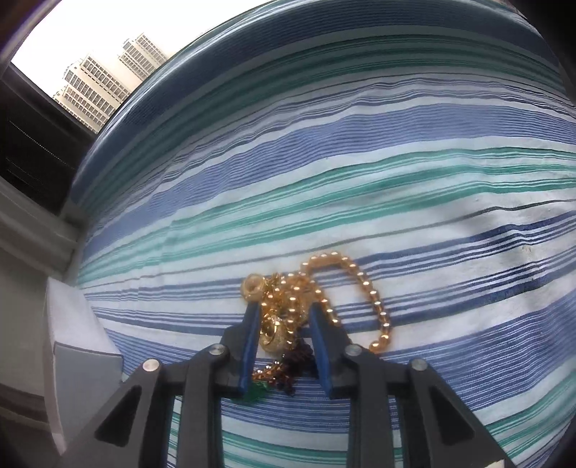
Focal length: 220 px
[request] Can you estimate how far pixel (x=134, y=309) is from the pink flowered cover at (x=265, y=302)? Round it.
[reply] I can't find the pink flowered cover in this picture.
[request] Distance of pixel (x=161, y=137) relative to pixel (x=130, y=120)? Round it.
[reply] 7 centimeters
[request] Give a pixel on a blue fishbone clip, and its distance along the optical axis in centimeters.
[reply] This image doesn't seem to have a blue fishbone clip in it.
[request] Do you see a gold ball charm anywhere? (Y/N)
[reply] Y
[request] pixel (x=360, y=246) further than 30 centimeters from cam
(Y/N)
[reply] N
